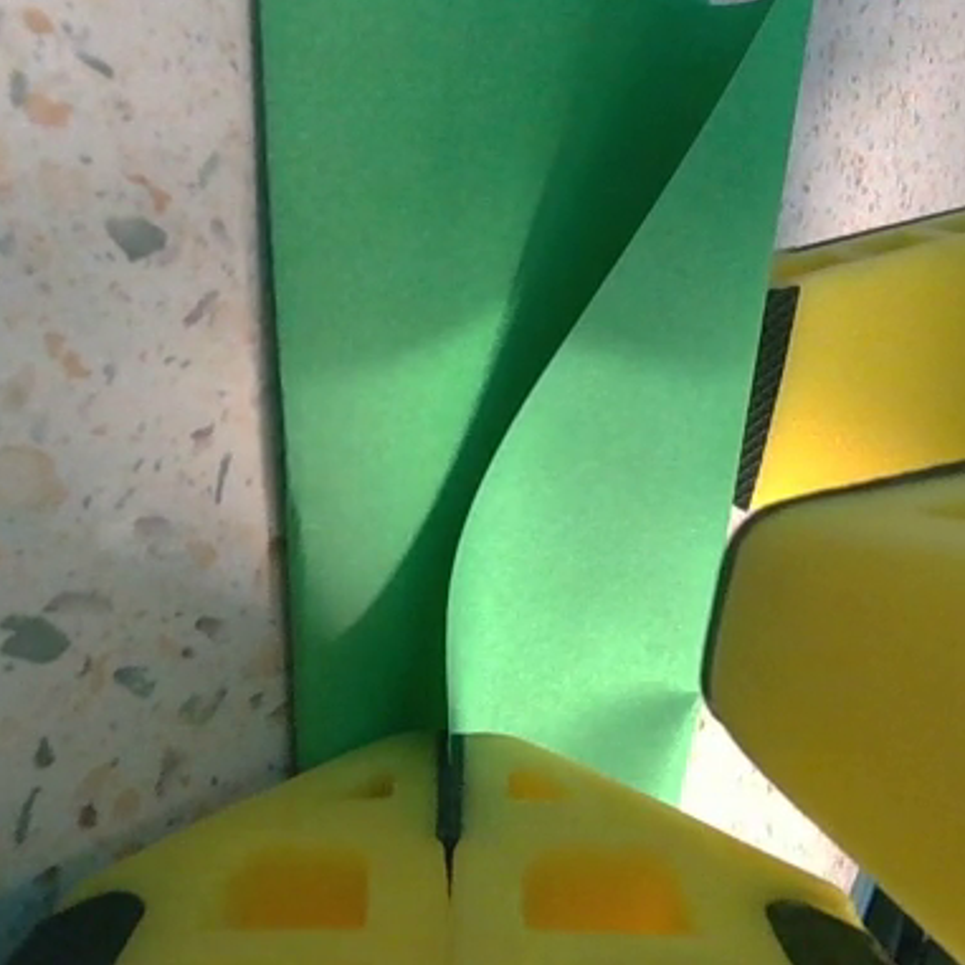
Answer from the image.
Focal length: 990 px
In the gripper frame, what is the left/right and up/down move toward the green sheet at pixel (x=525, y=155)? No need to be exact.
I'd say 6mm to the right and 54mm up.
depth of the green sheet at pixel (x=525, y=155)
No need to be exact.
Depth: 91mm.
